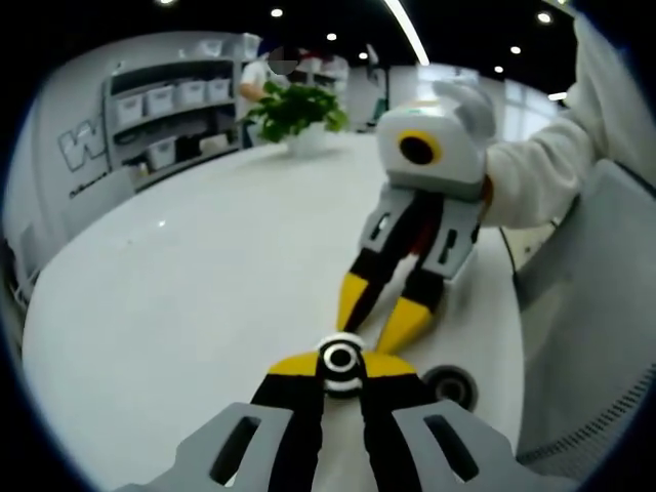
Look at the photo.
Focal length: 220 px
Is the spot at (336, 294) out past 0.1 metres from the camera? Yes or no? yes
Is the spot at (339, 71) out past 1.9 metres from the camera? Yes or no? yes
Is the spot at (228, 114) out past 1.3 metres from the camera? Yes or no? yes
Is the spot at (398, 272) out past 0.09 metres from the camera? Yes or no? yes
